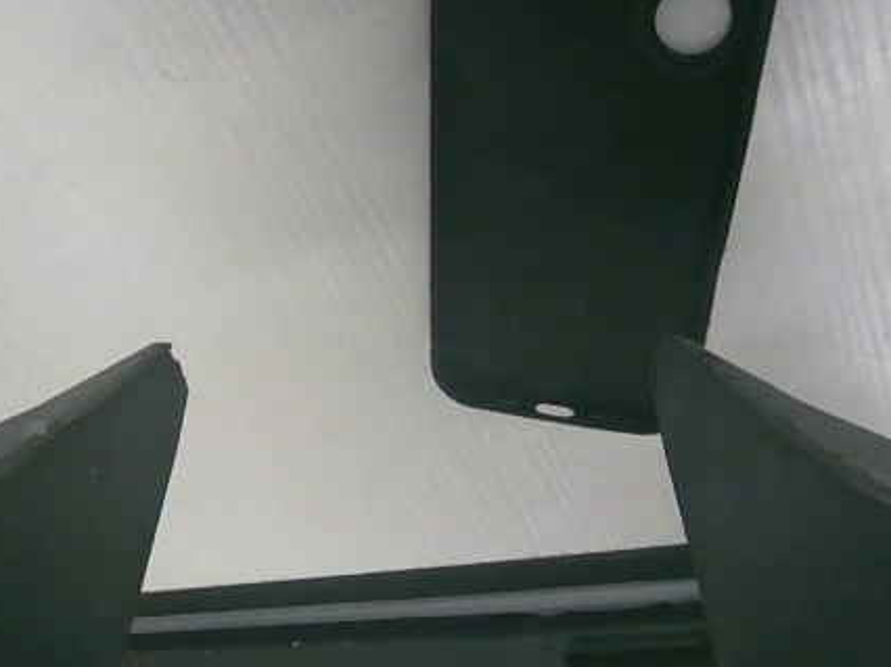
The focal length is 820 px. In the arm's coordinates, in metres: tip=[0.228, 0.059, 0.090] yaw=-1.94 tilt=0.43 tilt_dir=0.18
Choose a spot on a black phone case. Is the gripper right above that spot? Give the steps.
Black phone case: pixel (586, 145)
Going straight down, the gripper lands at: (488, 186)
Error right in the picture: about 0.024 m
Error up in the picture: about 0.013 m
Picture right, in the arm's axes = (cos(yaw), sin(yaw)) = (cos(-1.94), sin(-1.94)) = (-0.361, -0.933)
Picture up, in the arm's axes = (-sin(yaw), cos(yaw)) = (0.933, -0.361)
Move = error right * picture right + error up * picture up = 0.024 * (-0.361, -0.933) + 0.013 * (0.933, -0.361) = (0.003, -0.027) m
Goal = tip + move = (0.228, 0.059) + (0.003, -0.027) = (0.231, 0.032) m
Distance to move = sqrt(0.003^2 + (-0.027)^2) = 0.027 m
Lined up (within 0.02 m)? 0.027 >= 0.02, so no
